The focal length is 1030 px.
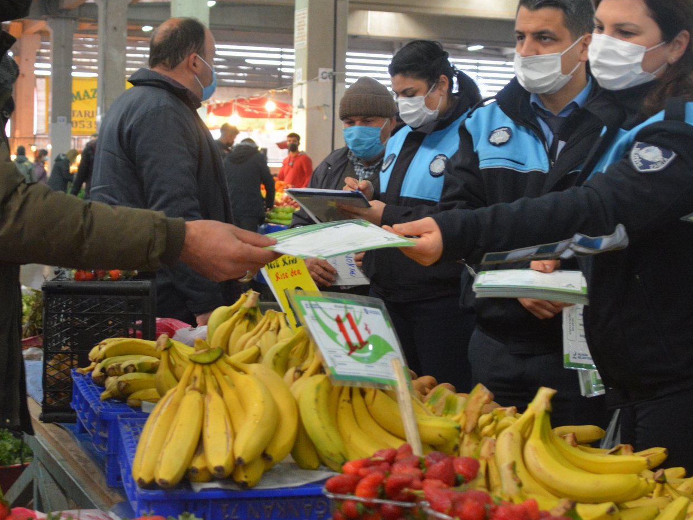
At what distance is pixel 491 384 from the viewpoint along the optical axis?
9.55 feet

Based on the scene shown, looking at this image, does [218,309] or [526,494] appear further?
[218,309]

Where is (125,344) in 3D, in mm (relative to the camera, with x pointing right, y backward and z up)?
(-552, -2599, -210)

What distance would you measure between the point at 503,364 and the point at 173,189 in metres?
1.29

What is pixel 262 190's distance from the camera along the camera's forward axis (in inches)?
365

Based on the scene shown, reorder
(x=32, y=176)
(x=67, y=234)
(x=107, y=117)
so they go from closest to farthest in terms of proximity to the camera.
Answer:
(x=67, y=234) → (x=107, y=117) → (x=32, y=176)

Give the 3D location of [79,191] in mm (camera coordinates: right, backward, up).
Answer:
(-1419, -5469, 367)

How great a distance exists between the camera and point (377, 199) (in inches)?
159

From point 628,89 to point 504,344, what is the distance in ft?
2.64

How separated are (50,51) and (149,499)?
26.8 metres

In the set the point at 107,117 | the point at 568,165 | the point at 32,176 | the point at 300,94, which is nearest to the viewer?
the point at 568,165

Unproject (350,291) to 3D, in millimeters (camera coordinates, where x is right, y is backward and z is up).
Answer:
(16, -4447, -134)

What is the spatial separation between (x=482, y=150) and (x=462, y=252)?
1.00 m

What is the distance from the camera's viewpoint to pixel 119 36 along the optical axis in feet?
62.6

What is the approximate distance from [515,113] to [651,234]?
37.1 inches

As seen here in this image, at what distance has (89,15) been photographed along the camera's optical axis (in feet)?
76.2

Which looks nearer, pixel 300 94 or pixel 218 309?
pixel 218 309

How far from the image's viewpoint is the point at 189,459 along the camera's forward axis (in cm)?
184

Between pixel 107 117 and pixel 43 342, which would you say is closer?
pixel 43 342

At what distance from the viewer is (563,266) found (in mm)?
2790

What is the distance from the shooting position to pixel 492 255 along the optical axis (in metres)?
2.13

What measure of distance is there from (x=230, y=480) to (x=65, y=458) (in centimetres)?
84

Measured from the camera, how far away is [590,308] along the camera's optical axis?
7.65ft
